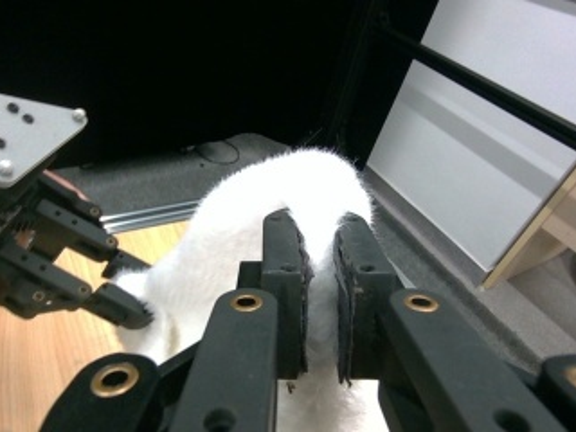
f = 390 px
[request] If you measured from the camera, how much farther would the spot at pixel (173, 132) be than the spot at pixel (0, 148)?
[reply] 1.36m.
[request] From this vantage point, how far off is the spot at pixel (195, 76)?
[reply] 1.39m.
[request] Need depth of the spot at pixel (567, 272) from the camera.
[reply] 1.65m.
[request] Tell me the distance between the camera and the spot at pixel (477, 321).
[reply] 1.37m.
